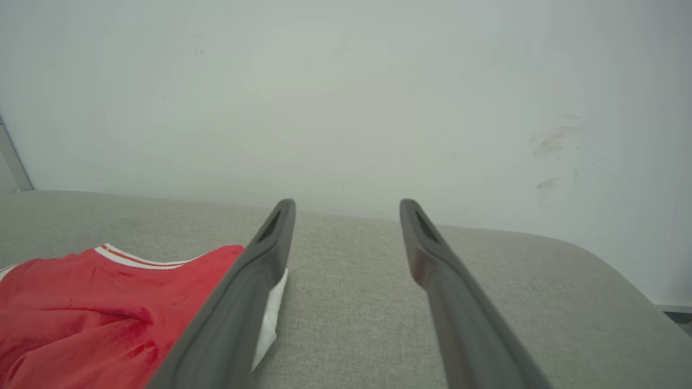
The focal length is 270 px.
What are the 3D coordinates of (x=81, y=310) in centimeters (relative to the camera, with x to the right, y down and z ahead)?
(-20.1, 9.1, 19.1)

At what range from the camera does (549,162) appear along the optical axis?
0.53 metres

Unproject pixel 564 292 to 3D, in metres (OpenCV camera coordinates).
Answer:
(0.252, 0.115, 0.290)

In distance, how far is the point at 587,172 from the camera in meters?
0.53

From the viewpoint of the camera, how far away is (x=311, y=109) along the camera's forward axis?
1.814 feet

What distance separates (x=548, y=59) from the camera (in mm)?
462

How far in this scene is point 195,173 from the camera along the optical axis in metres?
0.65

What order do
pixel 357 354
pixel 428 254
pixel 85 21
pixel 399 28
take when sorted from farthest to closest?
pixel 85 21, pixel 399 28, pixel 357 354, pixel 428 254

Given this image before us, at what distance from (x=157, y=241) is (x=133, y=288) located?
91 mm

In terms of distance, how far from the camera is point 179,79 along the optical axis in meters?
0.56

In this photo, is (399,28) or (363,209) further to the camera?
(363,209)

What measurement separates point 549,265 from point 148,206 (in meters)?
0.62

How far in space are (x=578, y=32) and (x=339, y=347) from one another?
625 mm

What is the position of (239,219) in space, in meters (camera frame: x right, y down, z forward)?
(-0.161, 0.043, 0.405)

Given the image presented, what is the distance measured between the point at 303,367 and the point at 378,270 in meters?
0.13

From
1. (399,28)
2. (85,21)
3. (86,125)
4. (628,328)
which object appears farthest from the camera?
(86,125)

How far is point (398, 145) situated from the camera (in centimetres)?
55.9

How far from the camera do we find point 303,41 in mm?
504

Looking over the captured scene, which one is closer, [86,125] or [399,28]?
[399,28]

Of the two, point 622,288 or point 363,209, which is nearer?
point 622,288

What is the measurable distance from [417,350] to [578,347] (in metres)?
0.15

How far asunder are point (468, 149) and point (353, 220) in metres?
0.30

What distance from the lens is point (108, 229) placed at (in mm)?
354
